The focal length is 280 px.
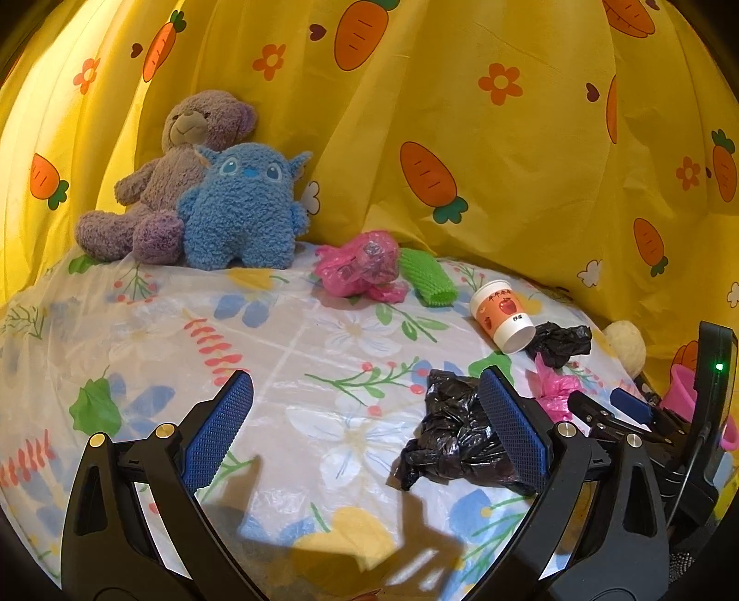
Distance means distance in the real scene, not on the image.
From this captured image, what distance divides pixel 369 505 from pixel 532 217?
0.465m

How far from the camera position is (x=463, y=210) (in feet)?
1.567

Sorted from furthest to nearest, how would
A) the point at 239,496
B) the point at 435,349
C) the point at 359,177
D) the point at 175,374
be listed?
the point at 359,177, the point at 435,349, the point at 175,374, the point at 239,496

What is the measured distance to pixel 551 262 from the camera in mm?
431

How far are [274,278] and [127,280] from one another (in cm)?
20.6

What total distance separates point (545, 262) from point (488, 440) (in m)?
0.397

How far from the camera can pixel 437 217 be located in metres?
0.498

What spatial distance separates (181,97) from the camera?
393 millimetres

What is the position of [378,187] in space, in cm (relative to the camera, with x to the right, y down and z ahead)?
(2.0, -17.4, 43.4)

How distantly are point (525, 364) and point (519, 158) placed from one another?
12.63 inches

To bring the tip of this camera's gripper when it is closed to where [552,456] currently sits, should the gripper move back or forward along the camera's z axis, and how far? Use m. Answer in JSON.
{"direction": "back", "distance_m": 0.072}

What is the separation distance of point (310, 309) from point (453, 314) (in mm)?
201

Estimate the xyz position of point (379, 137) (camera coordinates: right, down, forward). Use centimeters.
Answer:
(1.9, -21.7, 34.5)

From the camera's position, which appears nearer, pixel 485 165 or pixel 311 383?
pixel 311 383

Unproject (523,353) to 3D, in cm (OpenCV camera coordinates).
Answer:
(21.4, 8.0, 33.5)

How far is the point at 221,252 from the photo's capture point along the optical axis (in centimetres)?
35.0

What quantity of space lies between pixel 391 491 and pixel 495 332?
0.235 meters

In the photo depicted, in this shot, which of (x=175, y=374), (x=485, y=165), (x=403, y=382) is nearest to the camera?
(x=175, y=374)

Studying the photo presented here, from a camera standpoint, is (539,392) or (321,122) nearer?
(539,392)

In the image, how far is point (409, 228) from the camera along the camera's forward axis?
1.613 feet

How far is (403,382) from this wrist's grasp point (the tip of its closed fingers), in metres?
0.145

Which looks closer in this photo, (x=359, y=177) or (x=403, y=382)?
(x=403, y=382)

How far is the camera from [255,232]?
0.358 metres

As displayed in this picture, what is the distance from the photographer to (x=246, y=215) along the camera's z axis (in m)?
0.346

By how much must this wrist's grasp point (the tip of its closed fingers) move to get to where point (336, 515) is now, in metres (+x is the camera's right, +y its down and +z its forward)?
(-0.018, 0.107, 0.009)

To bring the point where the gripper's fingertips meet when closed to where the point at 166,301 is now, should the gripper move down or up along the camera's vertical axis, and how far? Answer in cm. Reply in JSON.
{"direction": "up", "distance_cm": 2.7}

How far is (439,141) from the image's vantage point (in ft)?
1.392
